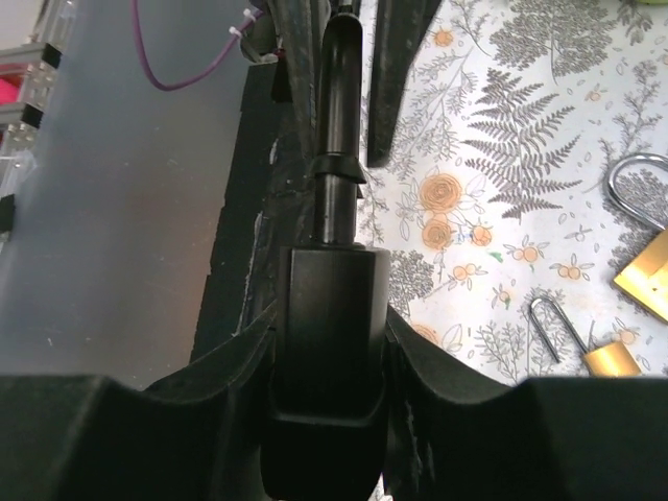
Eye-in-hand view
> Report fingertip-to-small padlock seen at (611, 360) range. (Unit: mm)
267 mm
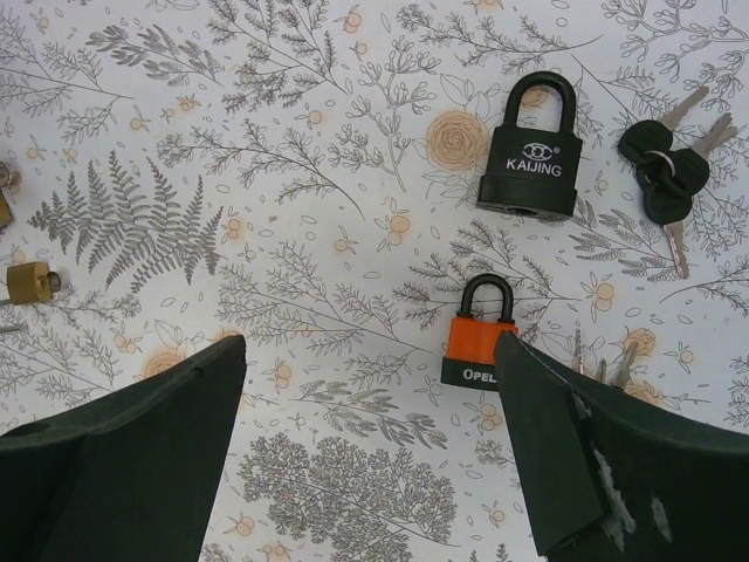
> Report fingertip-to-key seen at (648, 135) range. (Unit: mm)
237 mm
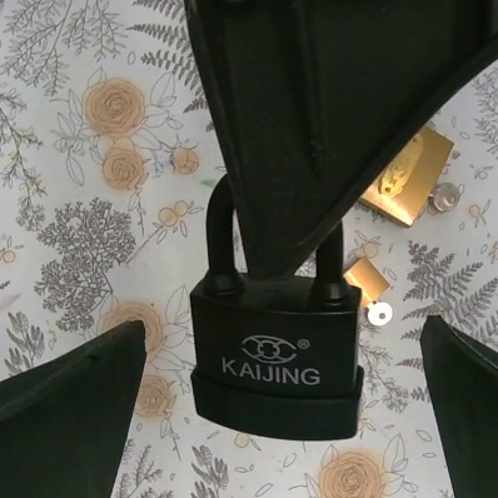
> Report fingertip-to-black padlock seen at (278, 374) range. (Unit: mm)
13 mm
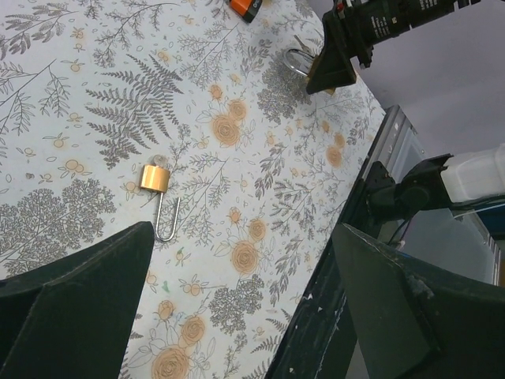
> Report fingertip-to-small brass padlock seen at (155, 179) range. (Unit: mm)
214 mm
